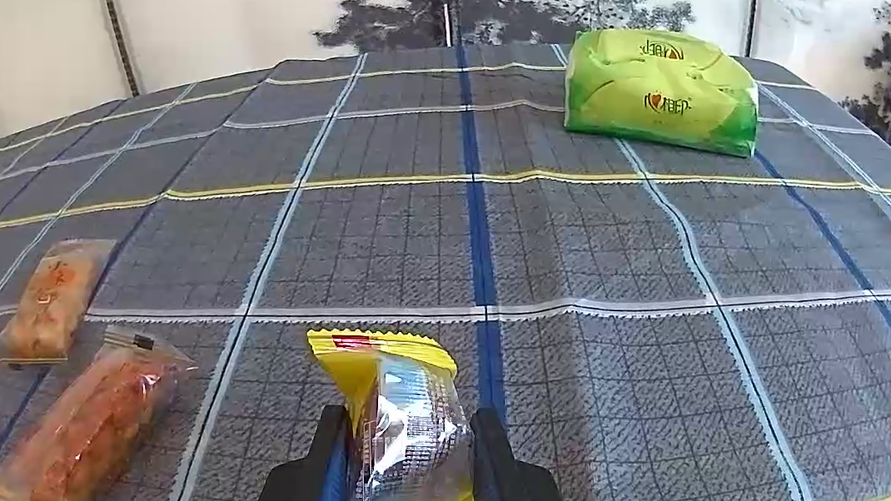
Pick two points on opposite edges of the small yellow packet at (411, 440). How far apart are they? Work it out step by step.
True span ≈ 2.5 cm
Edges: (352, 449), (469, 433)
Apparent span = sqrt((469 - 352)^2 + (449 - 433)^2) = 118 px
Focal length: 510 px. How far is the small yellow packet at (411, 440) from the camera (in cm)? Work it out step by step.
Depth = focal length * true span / apparent span = 510 * 2.5 / 118 = 10.8 cm
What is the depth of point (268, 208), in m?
0.287
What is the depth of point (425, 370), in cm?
11.3
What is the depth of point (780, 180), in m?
0.264
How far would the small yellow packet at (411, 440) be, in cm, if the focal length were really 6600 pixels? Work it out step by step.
Depth = focal length * true span / apparent span = 6600 * 2.5 / 118 = 139.8 cm
